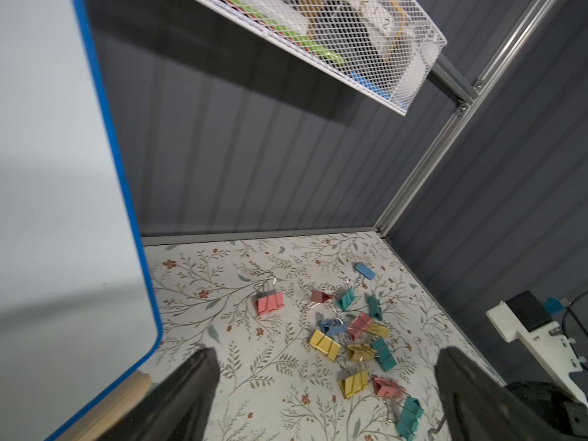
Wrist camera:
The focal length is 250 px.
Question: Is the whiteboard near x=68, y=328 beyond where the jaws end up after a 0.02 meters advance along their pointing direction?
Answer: yes

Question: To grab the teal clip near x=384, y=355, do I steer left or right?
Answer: right

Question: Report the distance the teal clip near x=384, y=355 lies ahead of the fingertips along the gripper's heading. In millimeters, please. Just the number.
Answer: 243

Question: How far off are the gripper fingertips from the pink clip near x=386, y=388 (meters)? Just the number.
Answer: 0.393

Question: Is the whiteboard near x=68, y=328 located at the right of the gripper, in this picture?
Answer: no

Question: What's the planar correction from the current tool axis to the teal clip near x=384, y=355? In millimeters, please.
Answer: right by 112; down by 333

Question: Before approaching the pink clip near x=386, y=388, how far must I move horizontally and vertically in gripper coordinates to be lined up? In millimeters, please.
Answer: right by 104; down by 330

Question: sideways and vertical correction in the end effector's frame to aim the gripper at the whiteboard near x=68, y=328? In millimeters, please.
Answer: left by 179; down by 53

